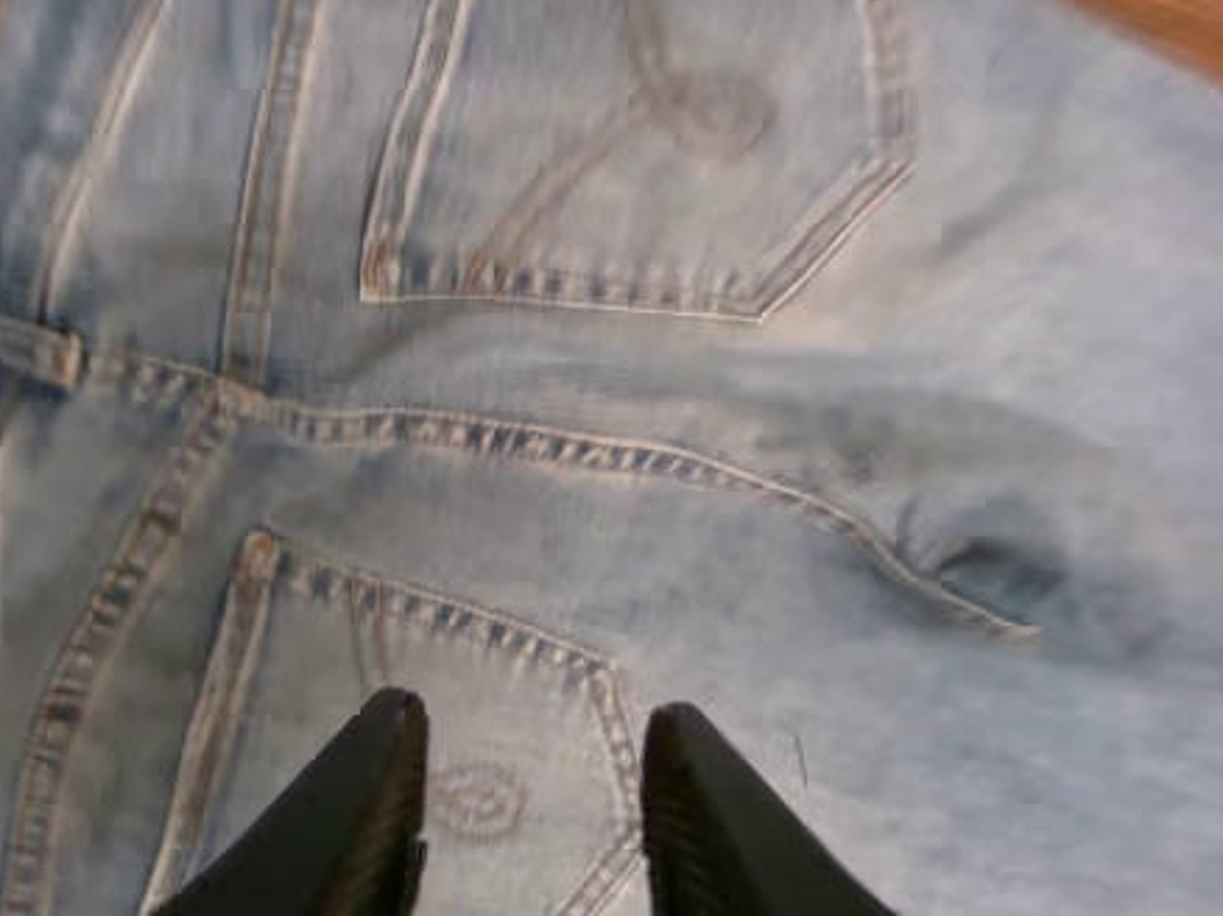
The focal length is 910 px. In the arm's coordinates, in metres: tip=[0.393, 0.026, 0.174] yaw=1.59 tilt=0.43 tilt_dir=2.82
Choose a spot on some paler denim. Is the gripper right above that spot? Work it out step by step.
Paler denim: pixel (624, 314)
Where the gripper would land: (450, 494)
Error right in the image ≈ 0.053 m
Error up in the image ≈ 0.055 m
Image right, in the arm's axes = (cos(yaw), sin(yaw)) = (cos(1.59), sin(1.59)) = (-0.019, 1.000)
Image up, in the arm's axes = (-sin(yaw), cos(yaw)) = (-1.000, -0.019)
Move = error right · image right + error up · image up = 0.053 · (-0.019, 1.000) + 0.055 · (-1.000, -0.019) = (-0.056, 0.052) m
Target = tip + move = (0.393, 0.026) + (-0.056, 0.052) = (0.337, 0.078) m
Distance to move = √((-0.056)² + 0.052²) = 0.076 m
Lined up (within 0.02 m)? 0.076 ≥ 0.02, so no
